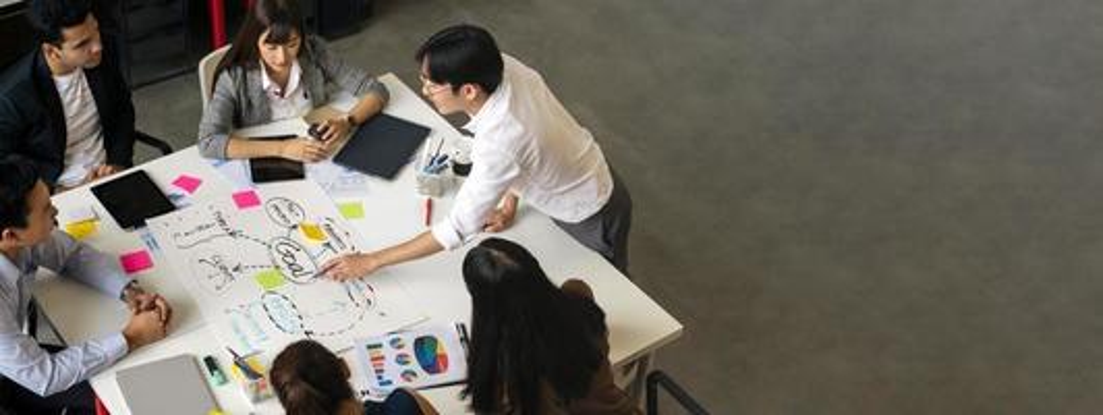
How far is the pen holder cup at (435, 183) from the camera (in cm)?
338.7
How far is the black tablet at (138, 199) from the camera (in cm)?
328.9
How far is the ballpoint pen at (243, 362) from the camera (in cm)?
289.0
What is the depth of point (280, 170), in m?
3.412
